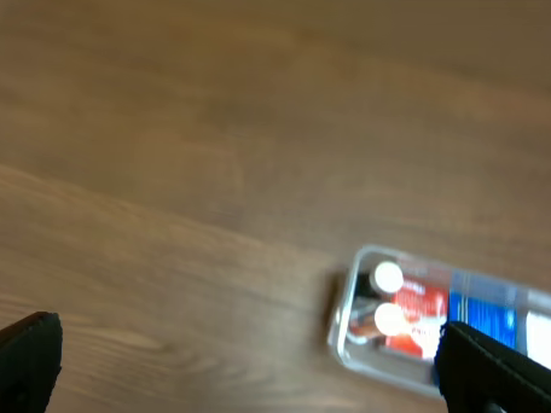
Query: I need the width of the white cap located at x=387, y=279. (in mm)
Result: Approximately 30 mm.
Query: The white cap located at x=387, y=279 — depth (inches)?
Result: I'd say 16.0 in.
